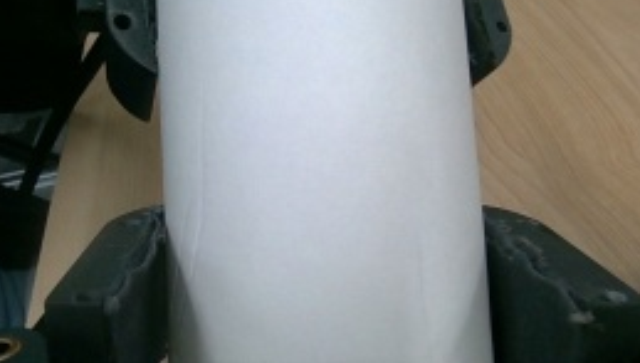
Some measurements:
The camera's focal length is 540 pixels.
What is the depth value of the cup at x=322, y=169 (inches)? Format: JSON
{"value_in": 3.1}
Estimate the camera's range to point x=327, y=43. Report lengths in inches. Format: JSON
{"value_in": 3.3}
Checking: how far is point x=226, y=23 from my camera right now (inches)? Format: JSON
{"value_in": 3.4}
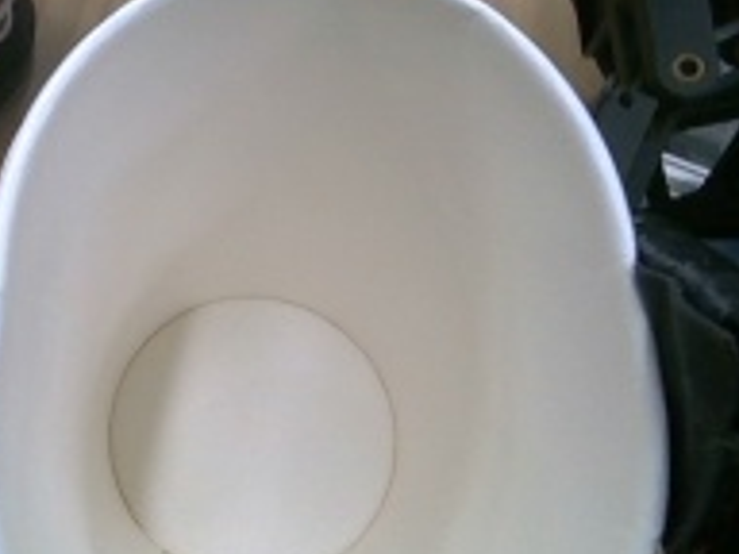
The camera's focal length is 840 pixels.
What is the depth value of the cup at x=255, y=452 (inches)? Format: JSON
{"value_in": 5.2}
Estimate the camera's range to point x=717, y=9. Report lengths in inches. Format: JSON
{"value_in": 6.2}
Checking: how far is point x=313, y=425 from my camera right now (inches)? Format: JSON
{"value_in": 5.3}
